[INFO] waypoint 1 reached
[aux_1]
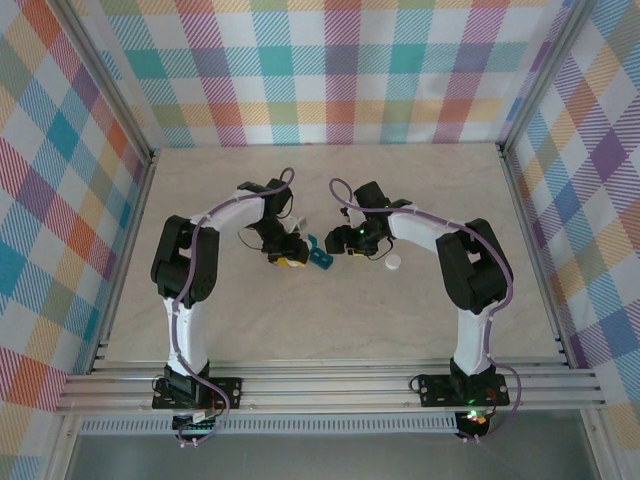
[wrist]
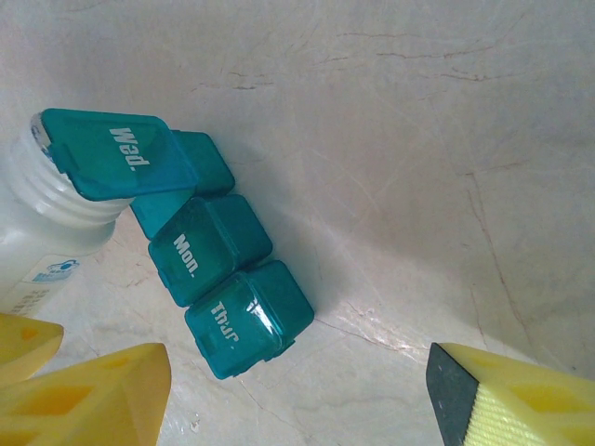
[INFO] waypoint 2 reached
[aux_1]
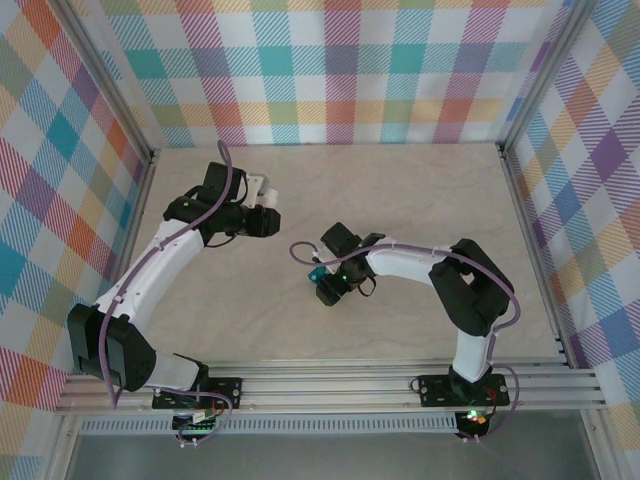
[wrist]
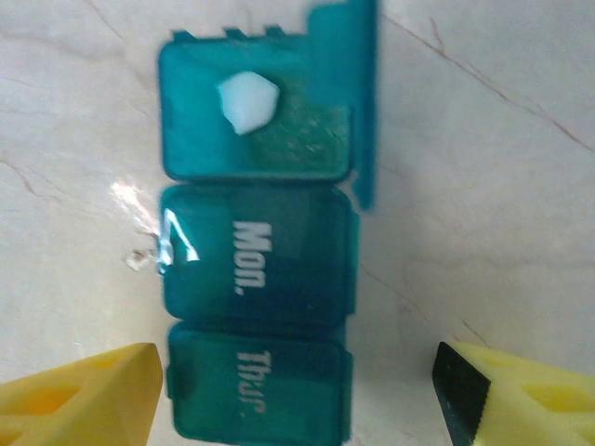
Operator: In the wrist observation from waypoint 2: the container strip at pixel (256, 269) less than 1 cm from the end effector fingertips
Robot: no
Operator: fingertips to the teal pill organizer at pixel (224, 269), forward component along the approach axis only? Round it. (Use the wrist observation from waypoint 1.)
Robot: about 3 cm
